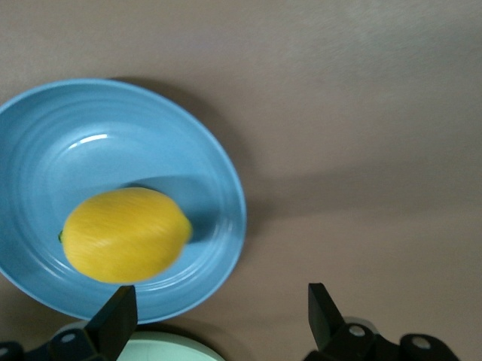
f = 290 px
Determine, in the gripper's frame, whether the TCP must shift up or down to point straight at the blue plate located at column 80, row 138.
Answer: up
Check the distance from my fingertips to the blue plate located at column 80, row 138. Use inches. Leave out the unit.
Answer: 5.7
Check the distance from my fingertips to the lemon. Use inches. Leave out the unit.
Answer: 2.6
